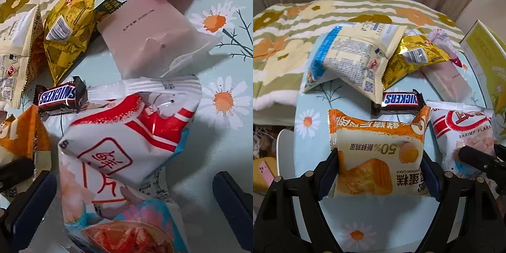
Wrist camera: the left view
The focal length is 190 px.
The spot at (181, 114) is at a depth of 3.2 in.
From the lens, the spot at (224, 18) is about 5.0 in away.
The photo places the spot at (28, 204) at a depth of 2.9 in.
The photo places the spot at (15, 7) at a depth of 32.1 in.
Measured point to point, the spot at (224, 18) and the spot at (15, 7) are 47.4 in apart.
